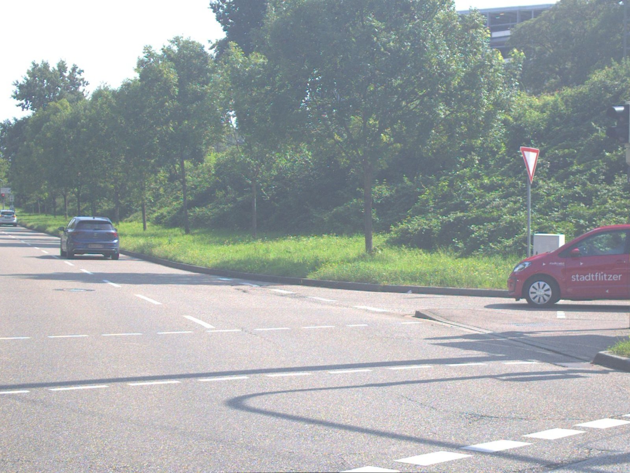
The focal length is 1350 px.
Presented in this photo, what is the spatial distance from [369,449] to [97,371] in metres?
5.12

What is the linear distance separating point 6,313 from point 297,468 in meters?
12.6

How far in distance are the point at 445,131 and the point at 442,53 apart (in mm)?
2272

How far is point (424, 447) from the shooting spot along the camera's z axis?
911 centimetres

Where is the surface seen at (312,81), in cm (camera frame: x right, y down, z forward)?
(-6, -412, 3620)

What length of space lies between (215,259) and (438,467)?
29.8 metres

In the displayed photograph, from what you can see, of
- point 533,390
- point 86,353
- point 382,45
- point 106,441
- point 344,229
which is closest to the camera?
point 106,441

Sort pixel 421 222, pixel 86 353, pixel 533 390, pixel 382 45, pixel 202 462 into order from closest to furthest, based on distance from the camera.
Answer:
pixel 202 462 → pixel 533 390 → pixel 86 353 → pixel 382 45 → pixel 421 222

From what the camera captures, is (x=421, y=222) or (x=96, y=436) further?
(x=421, y=222)

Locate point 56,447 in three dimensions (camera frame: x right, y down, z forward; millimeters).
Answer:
(-1723, 1396, 9008)

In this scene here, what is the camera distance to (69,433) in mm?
9538

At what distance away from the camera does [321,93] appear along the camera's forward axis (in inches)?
1369

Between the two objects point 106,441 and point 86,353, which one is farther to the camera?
point 86,353

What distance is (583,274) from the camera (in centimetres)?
2326

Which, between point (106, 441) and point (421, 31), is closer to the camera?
point (106, 441)

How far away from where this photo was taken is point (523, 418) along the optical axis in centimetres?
1040

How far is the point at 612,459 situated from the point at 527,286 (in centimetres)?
1523

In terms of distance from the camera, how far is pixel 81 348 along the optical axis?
601 inches

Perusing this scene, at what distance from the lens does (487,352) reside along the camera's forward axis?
15.5m

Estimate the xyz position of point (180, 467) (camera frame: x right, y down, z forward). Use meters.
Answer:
(-0.83, 1.41, 8.28)

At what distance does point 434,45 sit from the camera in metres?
33.4

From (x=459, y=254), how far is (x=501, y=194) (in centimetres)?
397

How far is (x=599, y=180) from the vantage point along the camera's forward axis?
35.4 meters
